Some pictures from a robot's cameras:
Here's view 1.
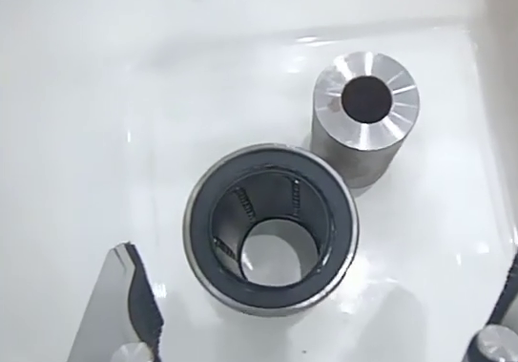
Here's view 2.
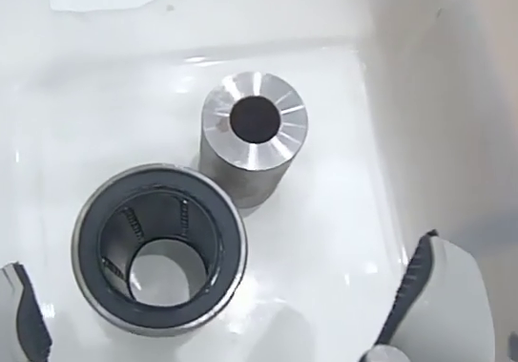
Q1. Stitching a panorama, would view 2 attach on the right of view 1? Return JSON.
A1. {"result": "yes"}

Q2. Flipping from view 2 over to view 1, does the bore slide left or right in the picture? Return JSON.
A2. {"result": "right"}

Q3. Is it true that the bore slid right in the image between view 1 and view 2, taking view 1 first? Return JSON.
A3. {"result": "no"}

